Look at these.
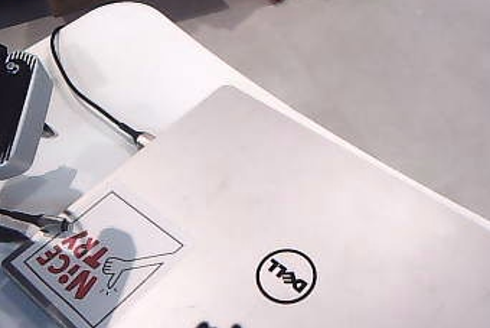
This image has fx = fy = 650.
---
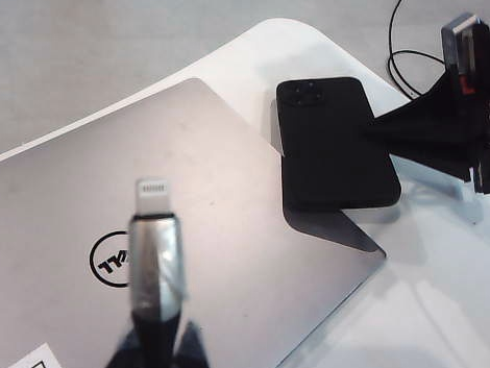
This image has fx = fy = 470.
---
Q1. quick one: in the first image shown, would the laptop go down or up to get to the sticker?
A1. up

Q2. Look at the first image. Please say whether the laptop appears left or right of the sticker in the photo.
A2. right

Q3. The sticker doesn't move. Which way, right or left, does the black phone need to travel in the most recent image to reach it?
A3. left

